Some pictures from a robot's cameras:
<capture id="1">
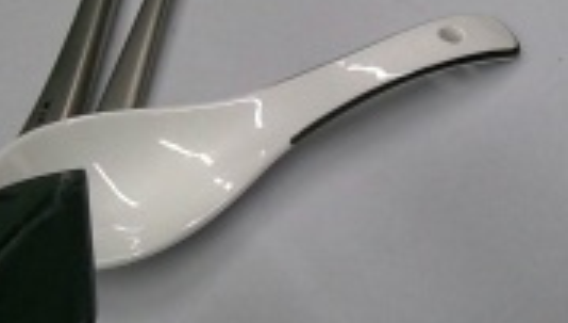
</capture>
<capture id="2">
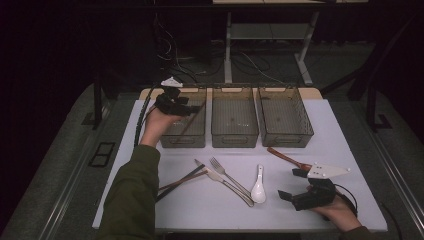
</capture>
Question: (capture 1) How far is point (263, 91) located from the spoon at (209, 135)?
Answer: ~17 mm

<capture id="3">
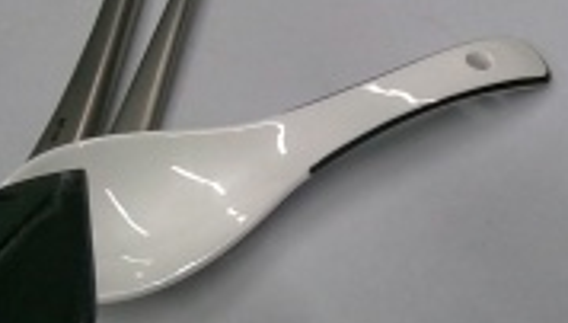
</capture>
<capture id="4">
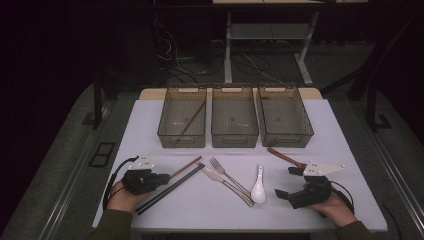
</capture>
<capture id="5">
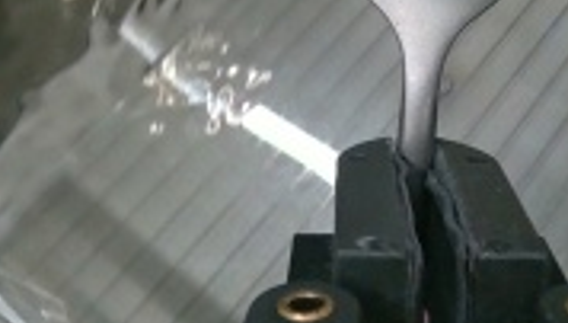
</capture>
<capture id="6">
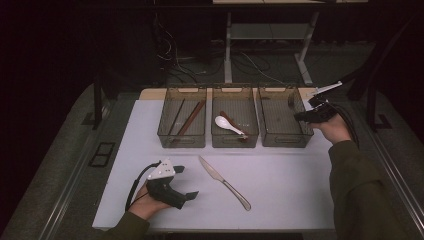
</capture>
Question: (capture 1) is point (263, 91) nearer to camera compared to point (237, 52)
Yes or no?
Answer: yes

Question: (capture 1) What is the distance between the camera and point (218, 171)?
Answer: Looks like 159 mm.

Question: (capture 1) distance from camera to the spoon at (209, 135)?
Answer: I'd estimate 164 mm.

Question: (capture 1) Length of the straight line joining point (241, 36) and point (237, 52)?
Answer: ~6 mm

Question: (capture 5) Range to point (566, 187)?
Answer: It's 191 mm away.

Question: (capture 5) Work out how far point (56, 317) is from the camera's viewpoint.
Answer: The camera is 195 mm from point (56, 317).

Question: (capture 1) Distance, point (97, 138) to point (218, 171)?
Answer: They're about 29 mm apart.

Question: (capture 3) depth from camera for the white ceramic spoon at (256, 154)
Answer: I'd say 158 mm.

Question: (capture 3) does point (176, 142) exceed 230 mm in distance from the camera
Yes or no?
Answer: no

